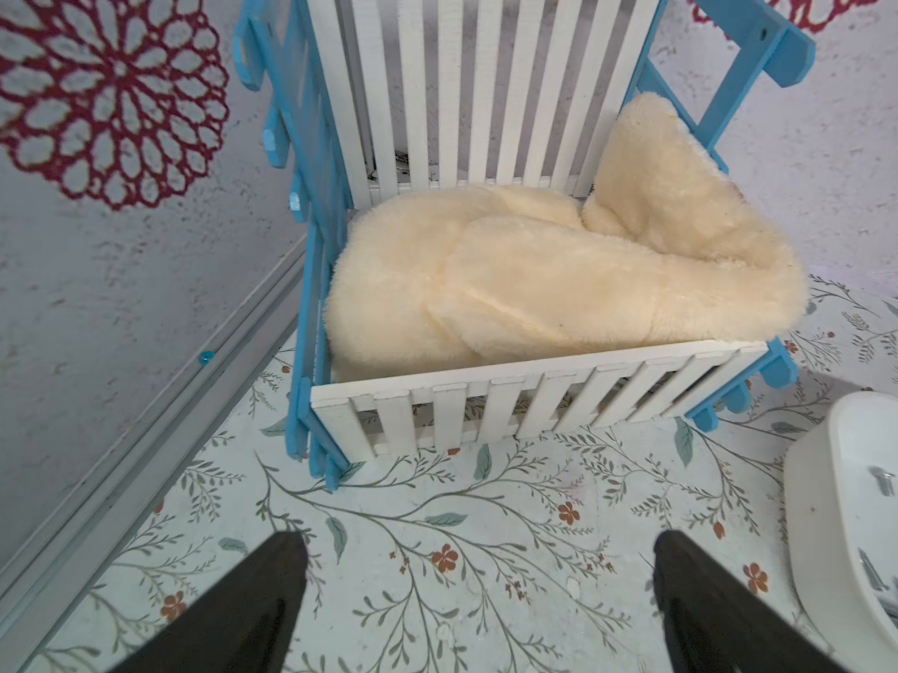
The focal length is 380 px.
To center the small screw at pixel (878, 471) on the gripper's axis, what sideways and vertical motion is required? Right 11.5 inches, then down 4.8 inches.
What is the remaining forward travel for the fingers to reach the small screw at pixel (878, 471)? 5.8 inches.
